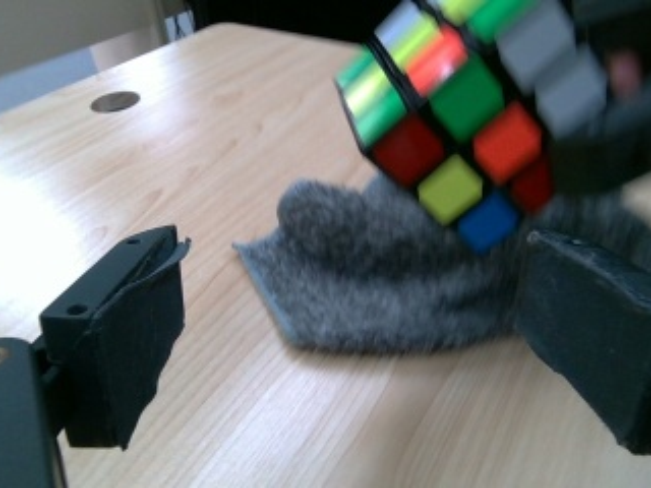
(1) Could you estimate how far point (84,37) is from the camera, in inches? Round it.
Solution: around 58 in
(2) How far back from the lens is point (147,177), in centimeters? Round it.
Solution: around 34 cm
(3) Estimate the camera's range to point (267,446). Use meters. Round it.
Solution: around 0.19 m
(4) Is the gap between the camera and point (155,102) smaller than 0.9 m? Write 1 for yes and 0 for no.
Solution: 1
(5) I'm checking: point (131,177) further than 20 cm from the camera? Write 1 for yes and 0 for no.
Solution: 1
